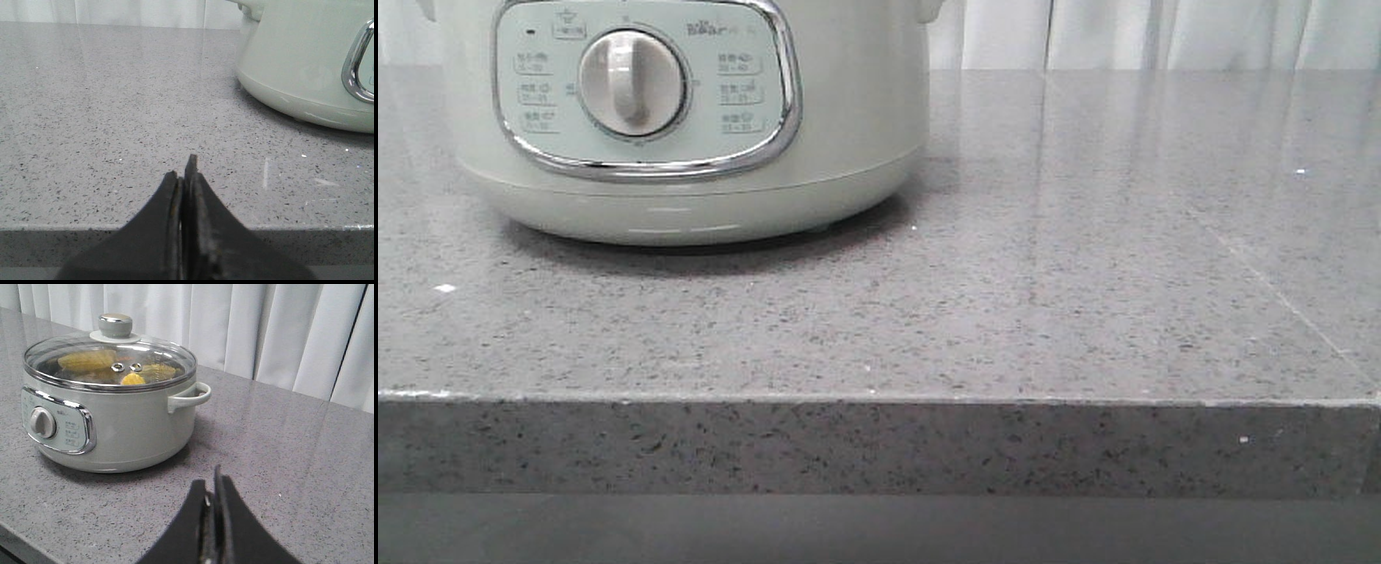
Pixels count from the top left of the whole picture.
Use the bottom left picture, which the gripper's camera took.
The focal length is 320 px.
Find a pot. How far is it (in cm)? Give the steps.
Position in the image: (130, 430)
Endpoints: (26, 432), (197, 360)
Apparent span = sqrt((197 - 26)^2 + (432 - 360)^2) = 186 px
True span ≈ 25.1 cm
Depth = focal length * true span / apparent span = 320 * 25.1 / 186 = 43.2 cm
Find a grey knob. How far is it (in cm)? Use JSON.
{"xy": [115, 325], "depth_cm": 44.2}
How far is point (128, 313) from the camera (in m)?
0.969
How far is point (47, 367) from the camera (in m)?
0.423
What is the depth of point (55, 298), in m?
1.093
